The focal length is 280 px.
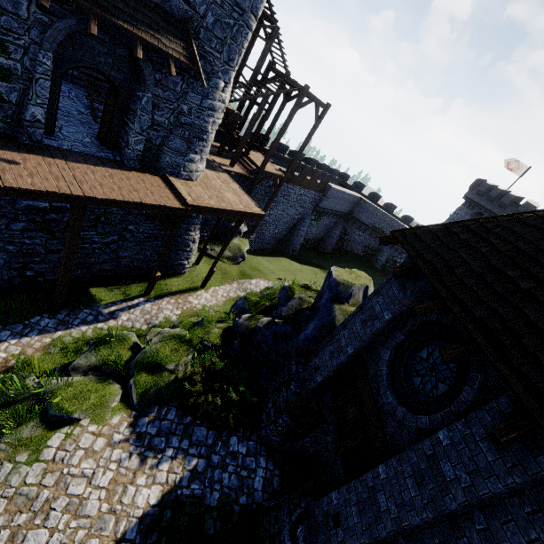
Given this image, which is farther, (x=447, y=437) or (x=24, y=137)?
(x=24, y=137)

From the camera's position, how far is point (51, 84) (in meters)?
9.83

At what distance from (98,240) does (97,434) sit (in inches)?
344

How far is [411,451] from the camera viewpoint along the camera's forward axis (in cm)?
506

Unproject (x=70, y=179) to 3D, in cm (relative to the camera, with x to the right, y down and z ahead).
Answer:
(-666, -306, 955)

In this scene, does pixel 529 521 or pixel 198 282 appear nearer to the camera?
pixel 529 521

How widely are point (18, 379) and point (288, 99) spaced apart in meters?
23.9

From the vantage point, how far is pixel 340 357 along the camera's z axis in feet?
26.9

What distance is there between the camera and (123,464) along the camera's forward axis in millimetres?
7476

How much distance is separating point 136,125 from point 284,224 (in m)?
20.6

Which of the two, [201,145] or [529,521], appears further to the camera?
[201,145]

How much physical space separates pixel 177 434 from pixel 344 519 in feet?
16.9

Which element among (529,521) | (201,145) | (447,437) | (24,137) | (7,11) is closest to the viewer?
(529,521)

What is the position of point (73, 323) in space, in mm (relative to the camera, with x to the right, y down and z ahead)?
(-8385, 2177, 12118)

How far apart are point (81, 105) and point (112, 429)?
49.2 ft

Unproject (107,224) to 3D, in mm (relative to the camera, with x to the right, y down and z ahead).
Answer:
(-7543, -2166, 13231)

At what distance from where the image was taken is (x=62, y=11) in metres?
8.29

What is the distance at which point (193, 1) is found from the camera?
388 inches

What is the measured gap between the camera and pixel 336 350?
8484 millimetres

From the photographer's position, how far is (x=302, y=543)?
6.14 metres

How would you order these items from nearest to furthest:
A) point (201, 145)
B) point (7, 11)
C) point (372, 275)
point (7, 11), point (201, 145), point (372, 275)

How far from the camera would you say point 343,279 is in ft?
35.9

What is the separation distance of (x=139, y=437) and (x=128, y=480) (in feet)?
3.41
